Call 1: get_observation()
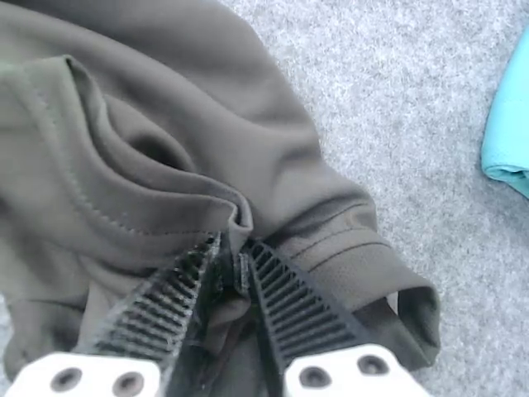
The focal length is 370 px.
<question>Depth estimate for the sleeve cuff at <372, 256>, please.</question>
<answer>13.4 centimetres.</answer>
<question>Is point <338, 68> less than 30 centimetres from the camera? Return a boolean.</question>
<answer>True</answer>
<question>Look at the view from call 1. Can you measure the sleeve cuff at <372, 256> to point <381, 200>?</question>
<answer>3.8 centimetres.</answer>
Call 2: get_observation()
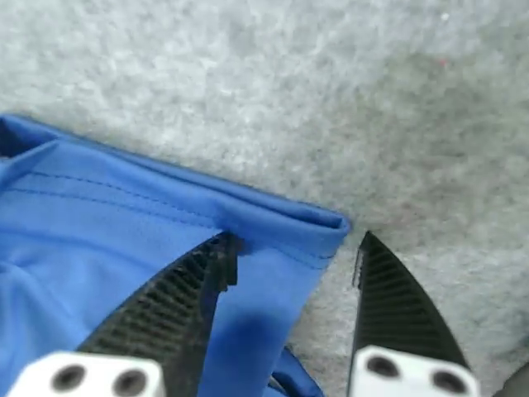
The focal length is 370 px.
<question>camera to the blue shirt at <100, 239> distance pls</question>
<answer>12.3 centimetres.</answer>
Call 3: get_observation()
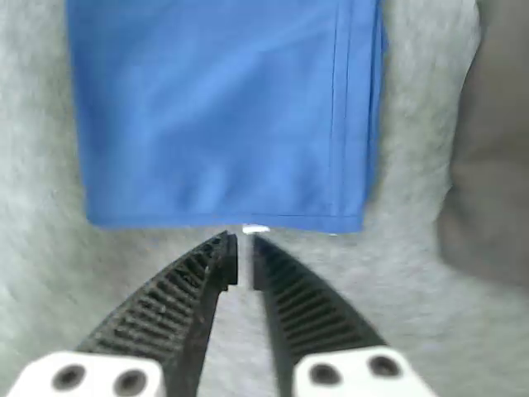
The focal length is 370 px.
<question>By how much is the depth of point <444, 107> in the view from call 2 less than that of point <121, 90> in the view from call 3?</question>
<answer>13.6 centimetres.</answer>
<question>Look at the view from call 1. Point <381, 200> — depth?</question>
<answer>16.4 centimetres.</answer>
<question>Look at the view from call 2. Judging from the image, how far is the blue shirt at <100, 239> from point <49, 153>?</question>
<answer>3.3 centimetres.</answer>
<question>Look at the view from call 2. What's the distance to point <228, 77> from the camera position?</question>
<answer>8.9 centimetres.</answer>
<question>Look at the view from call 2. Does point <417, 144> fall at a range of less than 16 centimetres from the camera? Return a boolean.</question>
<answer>True</answer>
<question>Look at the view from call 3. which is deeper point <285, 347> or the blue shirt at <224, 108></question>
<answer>The blue shirt at <224, 108>.</answer>
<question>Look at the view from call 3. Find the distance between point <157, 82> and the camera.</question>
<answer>22.3 centimetres.</answer>
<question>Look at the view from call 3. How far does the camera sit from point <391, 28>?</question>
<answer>21.0 centimetres.</answer>
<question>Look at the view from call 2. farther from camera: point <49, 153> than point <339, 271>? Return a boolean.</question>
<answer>False</answer>
